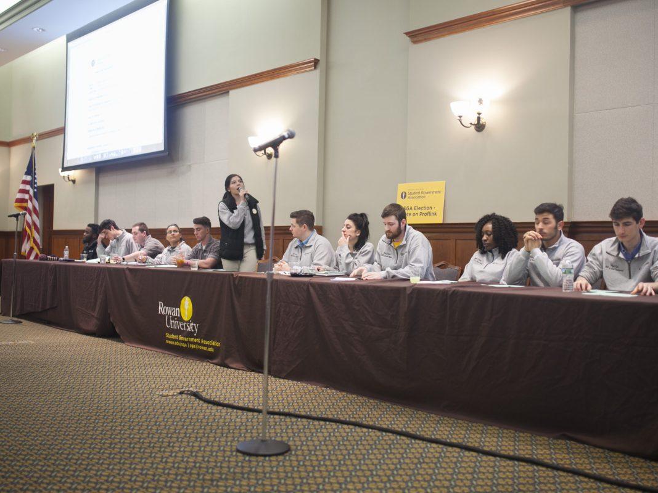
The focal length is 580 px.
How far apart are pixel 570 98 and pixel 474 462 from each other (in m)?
3.30

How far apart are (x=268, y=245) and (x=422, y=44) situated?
2691 mm

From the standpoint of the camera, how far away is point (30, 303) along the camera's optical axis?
6.13 metres

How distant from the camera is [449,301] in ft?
8.94

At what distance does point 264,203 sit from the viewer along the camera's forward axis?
6816mm

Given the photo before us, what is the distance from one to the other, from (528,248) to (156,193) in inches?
251

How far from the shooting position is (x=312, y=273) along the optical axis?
3.76 meters

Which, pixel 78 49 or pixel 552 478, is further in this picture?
pixel 78 49

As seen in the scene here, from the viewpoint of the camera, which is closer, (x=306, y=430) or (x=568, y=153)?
(x=306, y=430)

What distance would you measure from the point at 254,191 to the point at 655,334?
17.4 feet

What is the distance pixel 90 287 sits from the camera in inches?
204

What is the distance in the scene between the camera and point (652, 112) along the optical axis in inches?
163

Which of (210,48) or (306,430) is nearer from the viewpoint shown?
(306,430)

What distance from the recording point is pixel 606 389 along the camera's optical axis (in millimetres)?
2246

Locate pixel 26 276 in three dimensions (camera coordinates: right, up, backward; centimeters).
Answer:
(-319, -32, -617)

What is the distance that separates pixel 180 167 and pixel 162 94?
0.99m

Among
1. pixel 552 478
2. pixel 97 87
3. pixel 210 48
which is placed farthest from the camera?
pixel 97 87

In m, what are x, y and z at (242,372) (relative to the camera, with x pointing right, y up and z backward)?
(-0.56, -0.82, -3.76)

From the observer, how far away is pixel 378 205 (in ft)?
19.0

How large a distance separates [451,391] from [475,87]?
3134 mm

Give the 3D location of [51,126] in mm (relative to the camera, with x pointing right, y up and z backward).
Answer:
(-5052, 2196, -10659)

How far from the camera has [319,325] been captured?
10.8ft

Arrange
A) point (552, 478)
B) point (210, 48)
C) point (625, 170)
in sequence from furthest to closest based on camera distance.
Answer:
point (210, 48) > point (625, 170) > point (552, 478)
